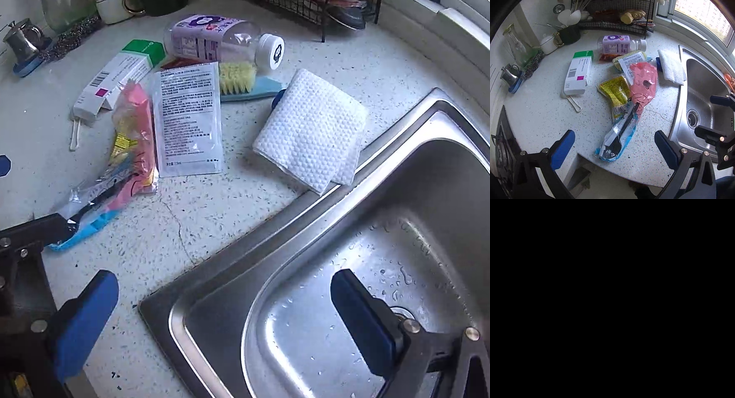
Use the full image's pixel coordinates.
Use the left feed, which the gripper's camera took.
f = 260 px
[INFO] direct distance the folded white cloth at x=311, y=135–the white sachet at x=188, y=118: 10.1 centimeters
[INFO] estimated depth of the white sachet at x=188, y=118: 19.9 centimeters
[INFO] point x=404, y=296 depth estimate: 32.3 centimeters
